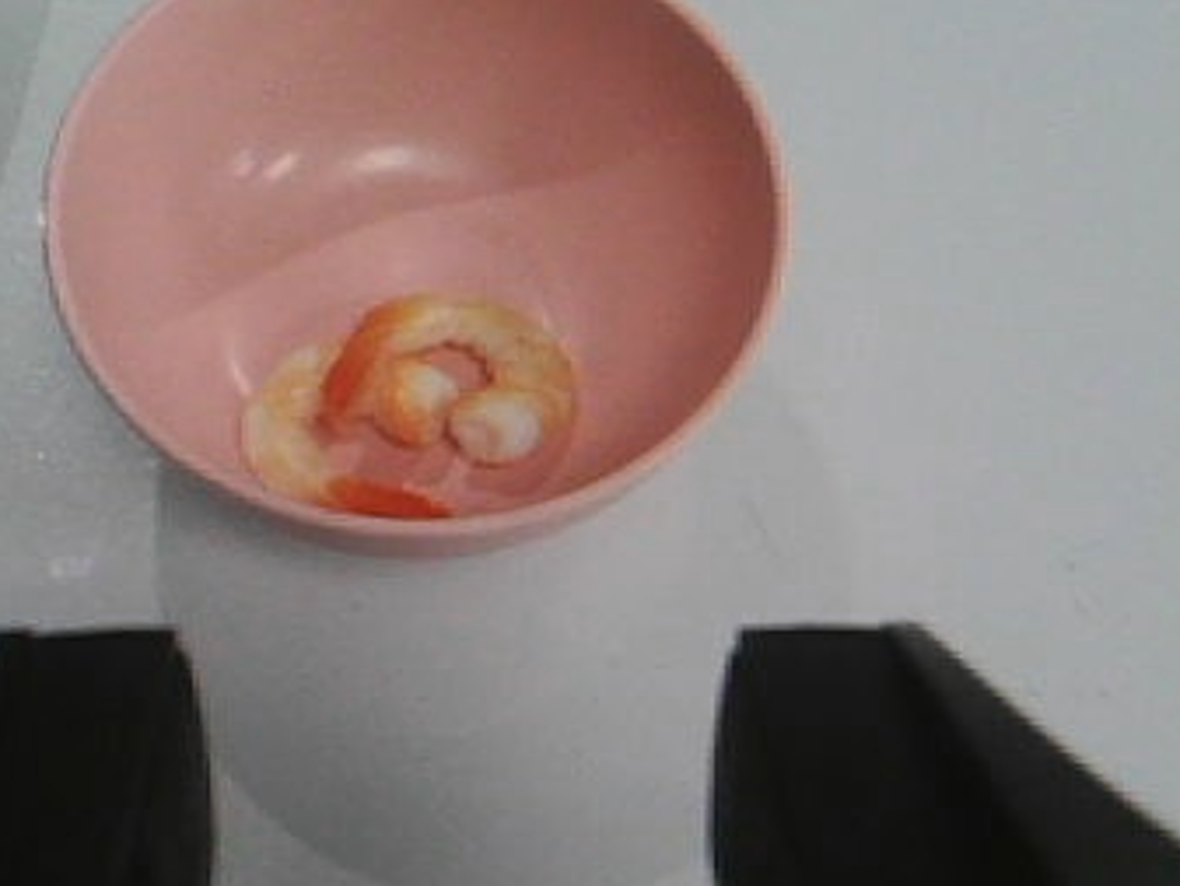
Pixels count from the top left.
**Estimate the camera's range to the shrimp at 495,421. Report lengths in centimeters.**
32.8 cm

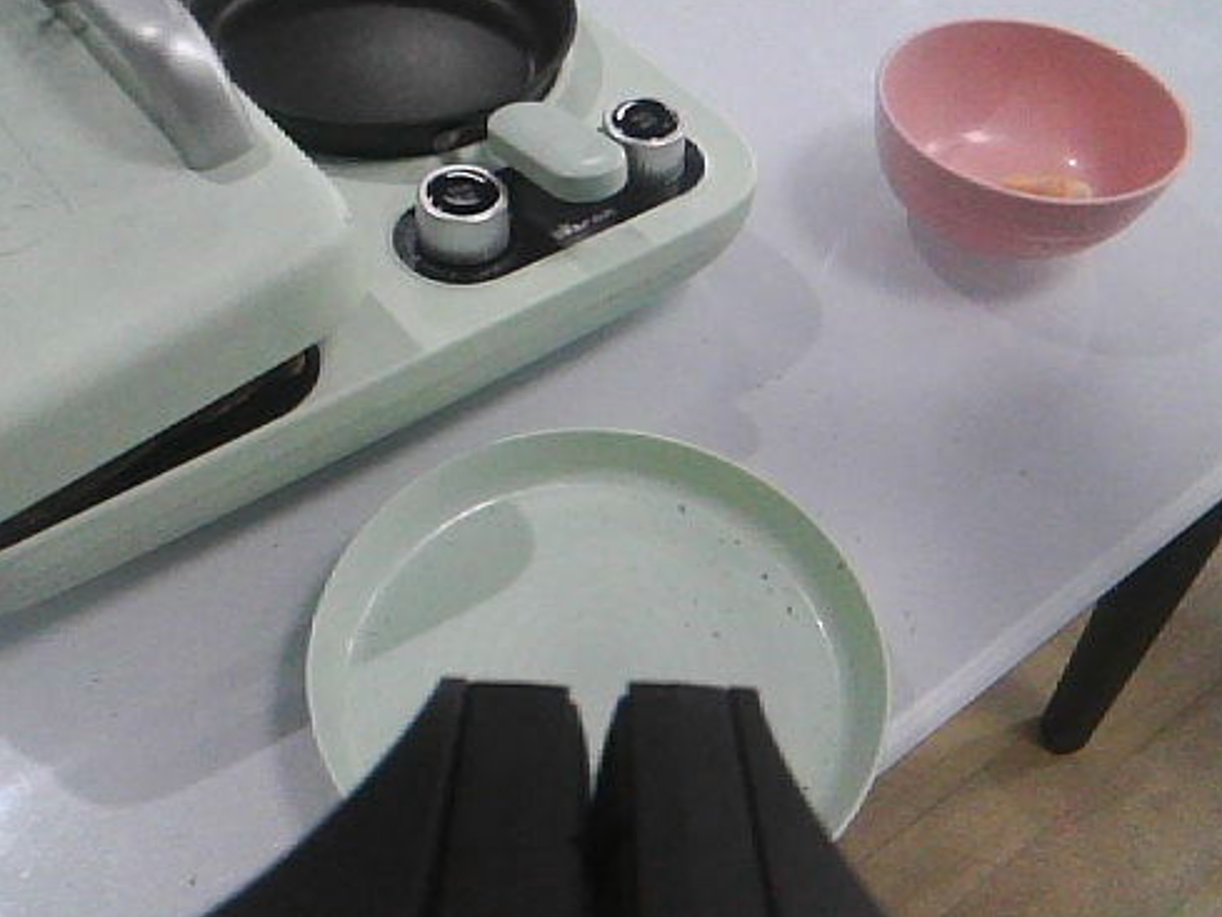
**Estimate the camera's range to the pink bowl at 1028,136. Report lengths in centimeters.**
58.0 cm

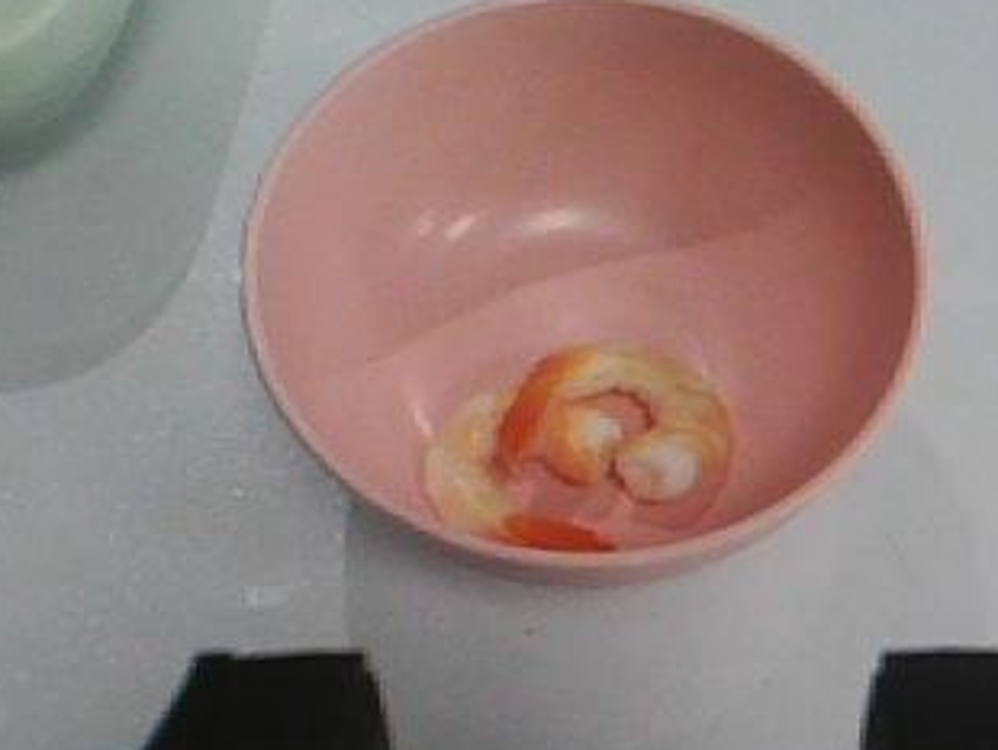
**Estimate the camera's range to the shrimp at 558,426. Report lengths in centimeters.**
33.2 cm

